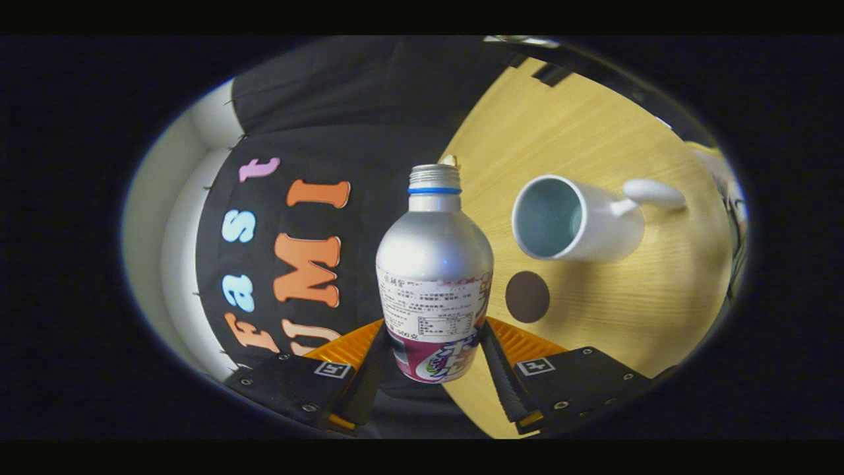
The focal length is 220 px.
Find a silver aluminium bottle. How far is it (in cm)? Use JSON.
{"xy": [434, 264], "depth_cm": 9.2}
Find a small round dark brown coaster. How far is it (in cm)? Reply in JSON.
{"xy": [527, 297], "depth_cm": 21.5}
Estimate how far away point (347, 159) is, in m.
0.624
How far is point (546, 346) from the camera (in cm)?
8.8
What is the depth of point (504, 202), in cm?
26.6
